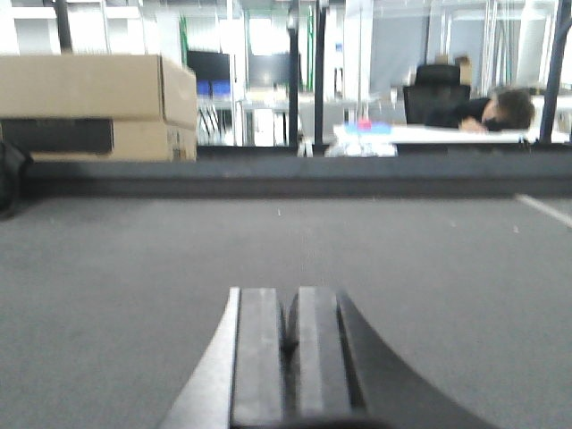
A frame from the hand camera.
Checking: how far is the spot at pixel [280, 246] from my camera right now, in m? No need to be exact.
From where the picture was taken, the spot at pixel [280, 246] is about 0.65 meters away.
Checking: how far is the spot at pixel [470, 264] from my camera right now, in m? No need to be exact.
From where the picture was taken, the spot at pixel [470, 264] is about 0.58 meters away.
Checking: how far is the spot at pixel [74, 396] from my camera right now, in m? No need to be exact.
From where the picture was taken, the spot at pixel [74, 396] is about 0.35 meters away.
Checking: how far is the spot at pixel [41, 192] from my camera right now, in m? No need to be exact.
From where the picture was taken, the spot at pixel [41, 192] is about 0.94 meters away.
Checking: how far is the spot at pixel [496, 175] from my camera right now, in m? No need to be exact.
From where the picture was taken, the spot at pixel [496, 175] is about 0.88 meters away.
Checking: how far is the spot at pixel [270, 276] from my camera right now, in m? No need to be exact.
From where the picture was taken, the spot at pixel [270, 276] is about 0.55 meters away.
